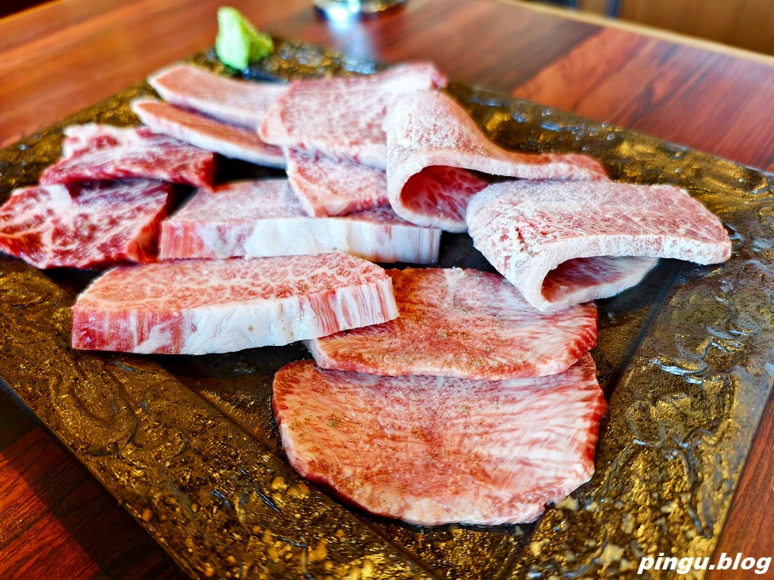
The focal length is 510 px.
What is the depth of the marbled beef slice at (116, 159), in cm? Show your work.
Endpoints: (43, 171), (214, 174)
Actual span ≈ 8.2 cm
Span in pixels = √((214 - 43)² + (174 - 171)²) = 171 px
Distance from the camera = focal length × actual span / span in pixels = 510 × 8.2 / 171 = 24.5 cm
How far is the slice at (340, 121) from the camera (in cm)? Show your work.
Endpoints: (264, 114), (446, 85)
Actual span ≈ 8.3 cm
Span in pixels = √((446 - 264)² + (114 - 85)²) = 184 px
Distance from the camera = focal length × actual span / span in pixels = 510 × 8.3 / 184 = 23.0 cm
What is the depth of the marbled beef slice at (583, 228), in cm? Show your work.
Endpoints: (486, 258), (693, 198)
Actual span ≈ 7.6 cm
Span in pixels = √((693 - 486)² + (258 - 198)²) = 216 px
Distance from the camera = focal length × actual span / span in pixels = 510 × 7.6 / 216 = 17.9 cm
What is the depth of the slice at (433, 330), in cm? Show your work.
Endpoints: (306, 341), (586, 352)
Actual span ≈ 9.7 cm
Span in pixels = √((586 - 306)² + (352 - 341)²) = 280 px
Distance from the camera = focal length × actual span / span in pixels = 510 × 9.7 / 280 = 17.7 cm
